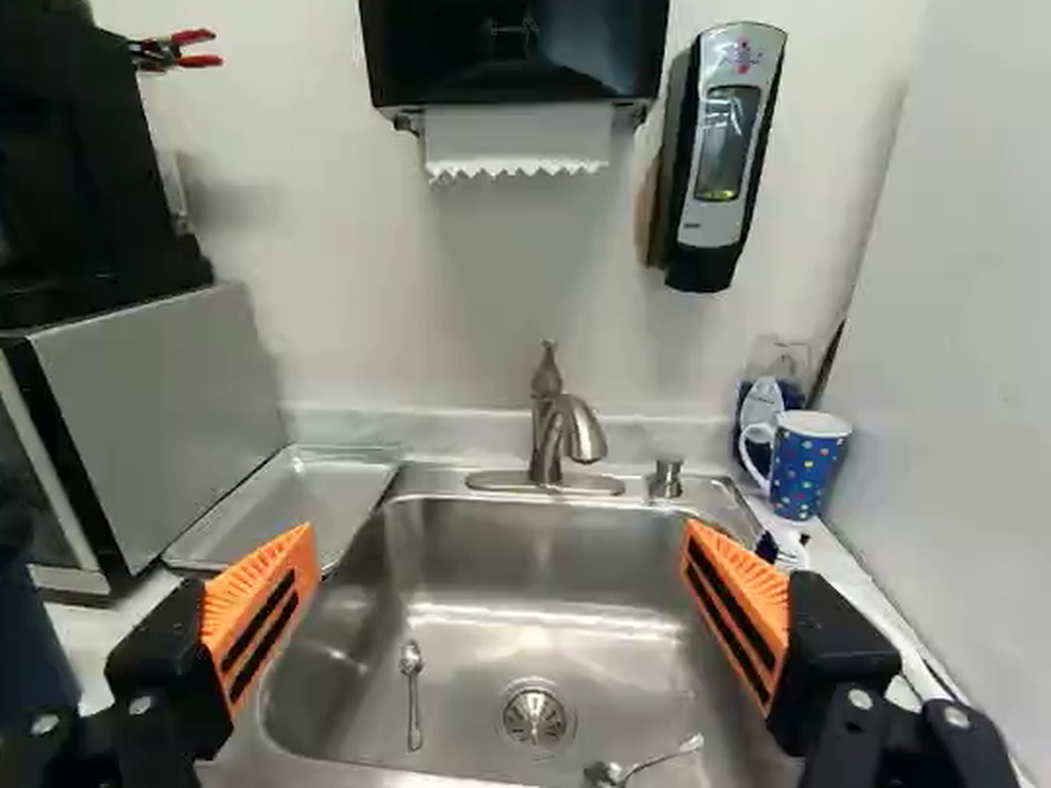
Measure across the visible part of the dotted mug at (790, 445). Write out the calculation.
True size ≈ 12.9 cm
Edges: (770, 497), (804, 412)
Apparent size = √((804 - 770)² + (497 - 412)²) = 92 px
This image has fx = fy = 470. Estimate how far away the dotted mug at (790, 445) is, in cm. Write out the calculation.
Distance from the camera = focal length × true size / apparent size = 470 × 12.9 / 92 = 65.9 cm
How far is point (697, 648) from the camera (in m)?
0.689
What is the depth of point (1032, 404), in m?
0.386
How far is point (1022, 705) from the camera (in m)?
0.371
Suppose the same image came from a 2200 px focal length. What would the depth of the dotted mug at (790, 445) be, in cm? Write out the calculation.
Distance from the camera = focal length × true size / apparent size = 2200 × 12.9 / 92 = 308.5 cm
